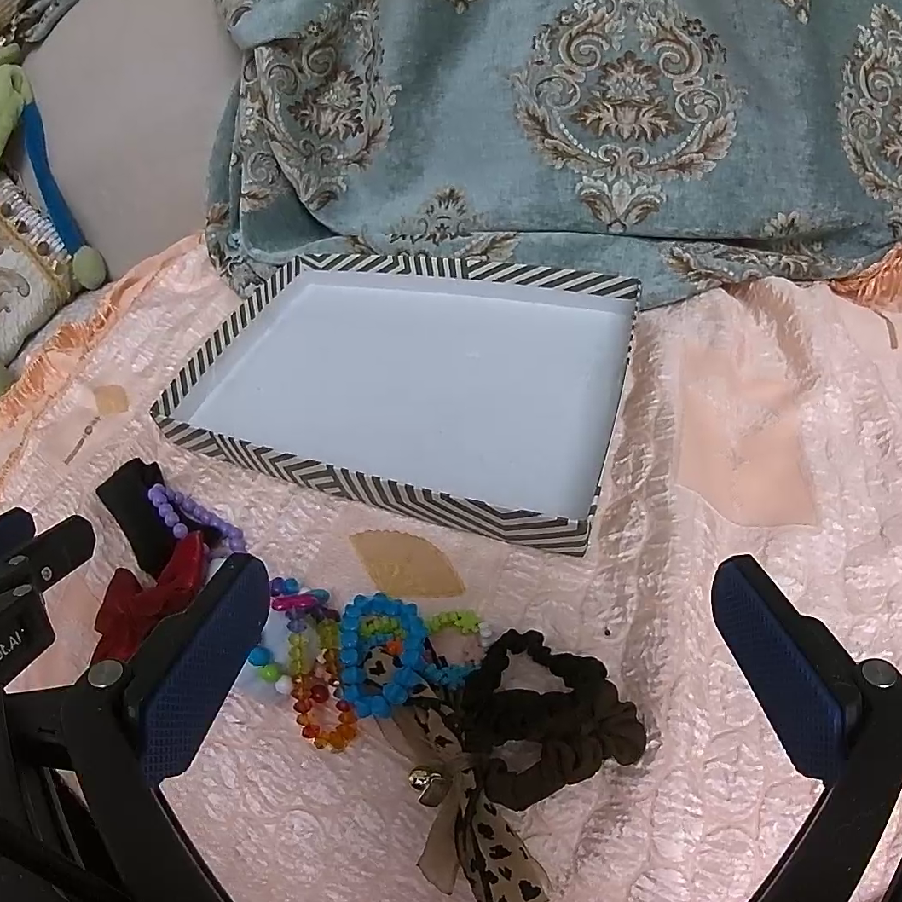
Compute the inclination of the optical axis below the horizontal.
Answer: 49°
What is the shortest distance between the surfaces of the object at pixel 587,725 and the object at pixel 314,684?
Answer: 5.3cm
